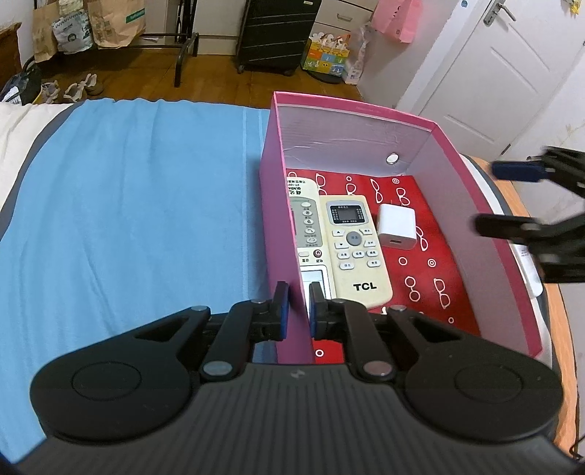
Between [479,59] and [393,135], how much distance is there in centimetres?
121.4

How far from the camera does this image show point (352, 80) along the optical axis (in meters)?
1.54

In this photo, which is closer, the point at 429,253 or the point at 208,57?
the point at 429,253

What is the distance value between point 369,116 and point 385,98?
1.23m

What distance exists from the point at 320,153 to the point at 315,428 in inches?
11.74

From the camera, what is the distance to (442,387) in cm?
4.8

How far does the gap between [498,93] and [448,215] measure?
1413mm

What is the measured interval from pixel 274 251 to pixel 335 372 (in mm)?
154

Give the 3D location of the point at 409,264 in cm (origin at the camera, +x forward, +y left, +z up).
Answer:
(27.2, -12.2, -4.1)

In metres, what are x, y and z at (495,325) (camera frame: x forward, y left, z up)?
(0.206, -0.201, -0.100)

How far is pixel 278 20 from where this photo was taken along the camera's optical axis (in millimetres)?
1071

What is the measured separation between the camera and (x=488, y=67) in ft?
3.07

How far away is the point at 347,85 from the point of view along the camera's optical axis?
1.55 meters

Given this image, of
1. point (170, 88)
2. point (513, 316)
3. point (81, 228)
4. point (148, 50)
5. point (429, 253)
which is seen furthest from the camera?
point (148, 50)

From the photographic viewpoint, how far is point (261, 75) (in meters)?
1.32

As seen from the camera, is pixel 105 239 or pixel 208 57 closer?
pixel 105 239

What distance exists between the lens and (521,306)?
17.7 centimetres

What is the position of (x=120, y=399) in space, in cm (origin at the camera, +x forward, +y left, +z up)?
(4.2, 3.9, -3.9)

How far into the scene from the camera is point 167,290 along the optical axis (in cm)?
22.1

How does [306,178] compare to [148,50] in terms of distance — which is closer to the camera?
[306,178]

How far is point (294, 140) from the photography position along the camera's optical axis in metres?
0.29

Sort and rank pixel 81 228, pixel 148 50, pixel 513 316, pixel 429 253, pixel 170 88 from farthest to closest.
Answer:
pixel 148 50 → pixel 170 88 → pixel 429 253 → pixel 81 228 → pixel 513 316

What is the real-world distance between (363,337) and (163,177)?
0.945 feet
